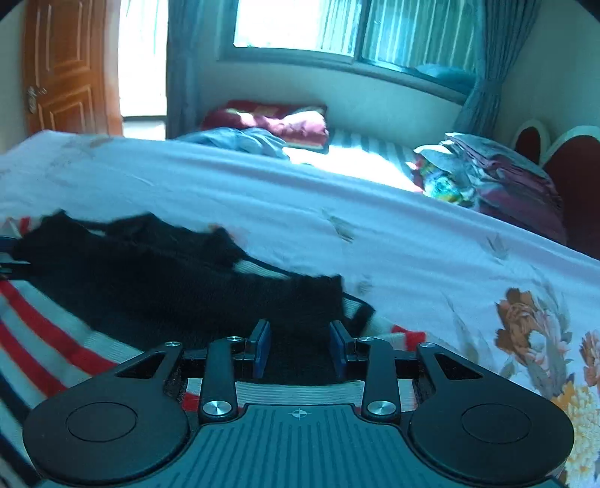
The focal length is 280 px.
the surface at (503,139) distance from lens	1.30 m
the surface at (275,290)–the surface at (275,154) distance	0.69 m
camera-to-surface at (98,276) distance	0.21 m
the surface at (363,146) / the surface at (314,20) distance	0.95 m
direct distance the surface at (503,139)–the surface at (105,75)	3.04 m
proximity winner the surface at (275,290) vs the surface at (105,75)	the surface at (275,290)
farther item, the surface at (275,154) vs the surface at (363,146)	the surface at (363,146)
